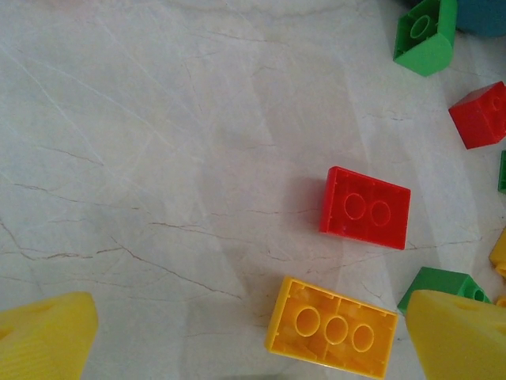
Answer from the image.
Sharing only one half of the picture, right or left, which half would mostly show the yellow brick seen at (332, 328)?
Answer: right
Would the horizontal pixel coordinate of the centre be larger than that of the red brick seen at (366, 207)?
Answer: no
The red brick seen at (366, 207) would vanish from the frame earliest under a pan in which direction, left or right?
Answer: left
